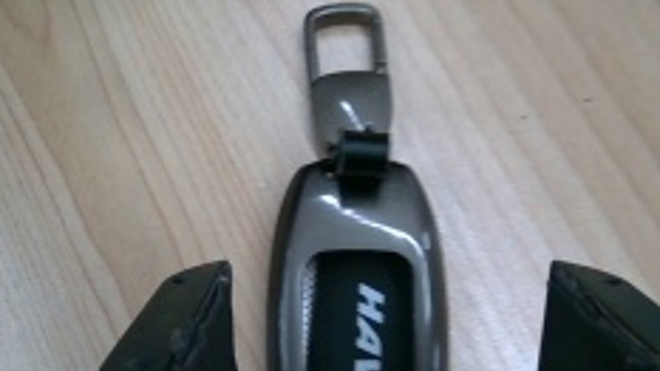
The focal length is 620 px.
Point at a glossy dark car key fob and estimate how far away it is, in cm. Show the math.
Position in the image: (355, 264)
Opposite edges: (273, 277), (443, 277)
Span in the image = 443 - 273 = 170 px
Actual span ~ 3.9 cm
Depth = focal length * actual span / span in the image = 620 * 3.9 / 170 = 14.2 cm
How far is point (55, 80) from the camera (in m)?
0.166
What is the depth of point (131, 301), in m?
0.156
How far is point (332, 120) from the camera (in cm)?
15.7
